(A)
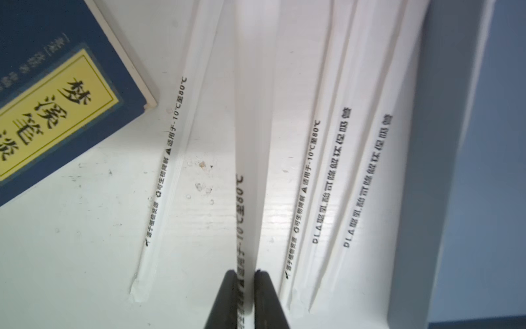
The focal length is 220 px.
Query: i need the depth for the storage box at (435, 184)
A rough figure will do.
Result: 131 mm.
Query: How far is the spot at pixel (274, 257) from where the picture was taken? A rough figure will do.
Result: 170 mm.
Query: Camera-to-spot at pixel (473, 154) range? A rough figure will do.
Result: 153 mm.
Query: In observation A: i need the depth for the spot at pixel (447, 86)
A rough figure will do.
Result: 119 mm.
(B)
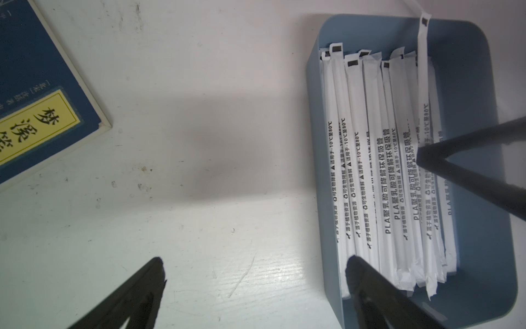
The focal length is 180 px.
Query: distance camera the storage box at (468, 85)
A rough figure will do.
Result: 201 mm.
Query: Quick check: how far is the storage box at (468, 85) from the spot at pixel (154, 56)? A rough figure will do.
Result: 331 mm.
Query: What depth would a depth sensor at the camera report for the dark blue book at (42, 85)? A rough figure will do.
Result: 151 mm.
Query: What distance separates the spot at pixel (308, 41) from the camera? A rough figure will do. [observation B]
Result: 200 mm.
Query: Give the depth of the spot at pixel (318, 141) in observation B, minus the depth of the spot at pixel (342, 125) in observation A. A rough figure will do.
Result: 33 mm.
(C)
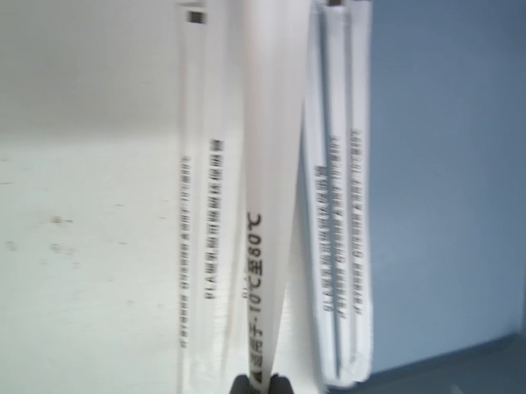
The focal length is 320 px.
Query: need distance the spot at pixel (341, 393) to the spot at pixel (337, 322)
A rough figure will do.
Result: 54 mm.
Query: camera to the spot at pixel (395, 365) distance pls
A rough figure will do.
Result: 228 mm.
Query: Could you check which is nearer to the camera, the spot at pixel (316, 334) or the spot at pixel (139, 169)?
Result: The spot at pixel (139, 169).
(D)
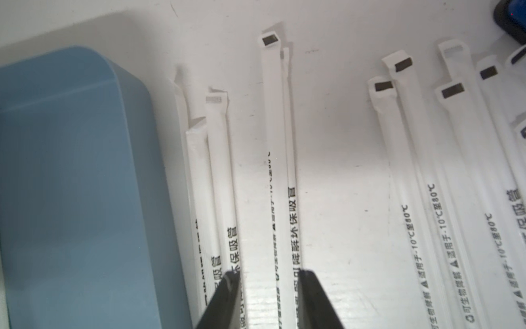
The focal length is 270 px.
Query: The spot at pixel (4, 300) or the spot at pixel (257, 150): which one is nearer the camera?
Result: The spot at pixel (257, 150).
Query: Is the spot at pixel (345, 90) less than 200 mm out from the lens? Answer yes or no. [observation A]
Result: Yes.
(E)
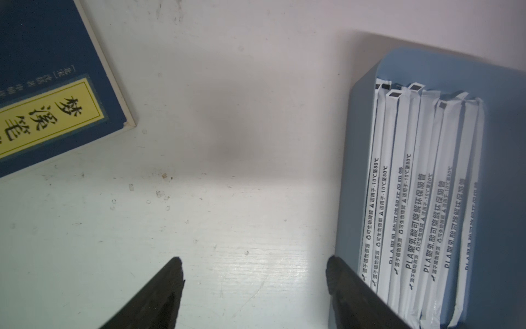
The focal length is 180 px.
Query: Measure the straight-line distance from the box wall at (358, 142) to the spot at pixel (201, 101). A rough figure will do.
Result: 140 mm.
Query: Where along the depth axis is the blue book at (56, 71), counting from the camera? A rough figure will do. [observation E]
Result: 135 mm.
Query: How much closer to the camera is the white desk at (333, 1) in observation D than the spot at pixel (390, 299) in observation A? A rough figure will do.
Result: 32 mm.
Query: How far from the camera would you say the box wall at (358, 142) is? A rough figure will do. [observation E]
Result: 158 mm.
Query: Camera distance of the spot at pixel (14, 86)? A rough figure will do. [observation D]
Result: 162 mm.
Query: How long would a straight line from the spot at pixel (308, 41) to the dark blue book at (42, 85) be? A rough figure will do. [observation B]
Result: 244 mm.
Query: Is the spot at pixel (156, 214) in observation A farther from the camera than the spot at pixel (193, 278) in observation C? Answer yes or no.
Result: No.
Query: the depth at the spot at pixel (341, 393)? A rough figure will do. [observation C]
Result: 224 mm.
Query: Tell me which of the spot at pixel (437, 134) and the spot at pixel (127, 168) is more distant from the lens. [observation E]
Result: The spot at pixel (437, 134).
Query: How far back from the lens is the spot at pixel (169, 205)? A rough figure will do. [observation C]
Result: 185 mm.
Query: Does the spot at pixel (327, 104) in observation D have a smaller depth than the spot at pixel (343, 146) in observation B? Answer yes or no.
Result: Yes.
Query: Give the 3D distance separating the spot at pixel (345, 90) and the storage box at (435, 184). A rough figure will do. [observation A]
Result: 72 mm.
